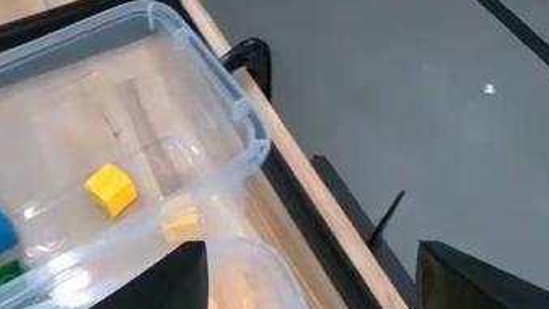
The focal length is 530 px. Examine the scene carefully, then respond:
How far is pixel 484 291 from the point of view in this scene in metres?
0.079

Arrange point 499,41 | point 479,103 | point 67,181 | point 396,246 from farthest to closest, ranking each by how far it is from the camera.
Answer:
1. point 499,41
2. point 479,103
3. point 396,246
4. point 67,181

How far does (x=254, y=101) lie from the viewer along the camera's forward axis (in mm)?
562

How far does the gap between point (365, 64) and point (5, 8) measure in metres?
1.296

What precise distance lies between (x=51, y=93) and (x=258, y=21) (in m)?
1.369

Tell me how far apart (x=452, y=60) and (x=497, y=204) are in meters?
0.544

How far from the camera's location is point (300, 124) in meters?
1.619

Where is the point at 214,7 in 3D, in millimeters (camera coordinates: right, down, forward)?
(-215, -524, 1901)

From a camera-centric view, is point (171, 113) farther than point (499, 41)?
No

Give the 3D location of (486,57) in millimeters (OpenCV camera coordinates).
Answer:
(714, -326, 1799)

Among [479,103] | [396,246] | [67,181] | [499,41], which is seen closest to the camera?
[67,181]

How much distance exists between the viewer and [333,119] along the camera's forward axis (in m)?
1.633

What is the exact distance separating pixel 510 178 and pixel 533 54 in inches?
21.06

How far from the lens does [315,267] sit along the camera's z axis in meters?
0.460

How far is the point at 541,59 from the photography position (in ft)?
5.908

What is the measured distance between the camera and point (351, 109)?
1656mm

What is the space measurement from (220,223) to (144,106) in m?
0.163

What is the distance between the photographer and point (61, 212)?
1.598 ft

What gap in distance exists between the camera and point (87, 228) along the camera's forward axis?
0.478 m

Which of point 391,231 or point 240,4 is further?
point 240,4

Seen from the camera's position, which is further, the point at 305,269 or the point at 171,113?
the point at 171,113

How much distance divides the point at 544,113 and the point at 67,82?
5.042 feet

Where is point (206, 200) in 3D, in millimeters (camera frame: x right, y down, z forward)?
(-64, 44, 495)
